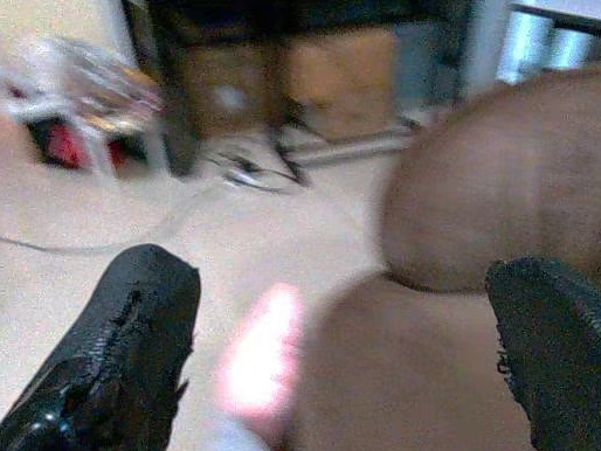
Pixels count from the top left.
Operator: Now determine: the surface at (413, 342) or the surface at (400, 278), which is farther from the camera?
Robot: The surface at (400, 278)
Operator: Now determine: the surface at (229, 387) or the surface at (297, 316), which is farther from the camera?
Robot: The surface at (297, 316)
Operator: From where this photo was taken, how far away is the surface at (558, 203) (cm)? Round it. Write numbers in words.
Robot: Sixty-nine centimetres
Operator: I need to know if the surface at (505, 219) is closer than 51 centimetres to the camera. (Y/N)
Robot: N
